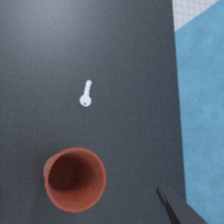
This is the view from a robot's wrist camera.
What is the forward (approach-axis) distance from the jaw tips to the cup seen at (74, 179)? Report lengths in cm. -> 14.5
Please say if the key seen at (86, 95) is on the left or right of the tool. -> right
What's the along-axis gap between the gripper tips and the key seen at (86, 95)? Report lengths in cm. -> 22.7
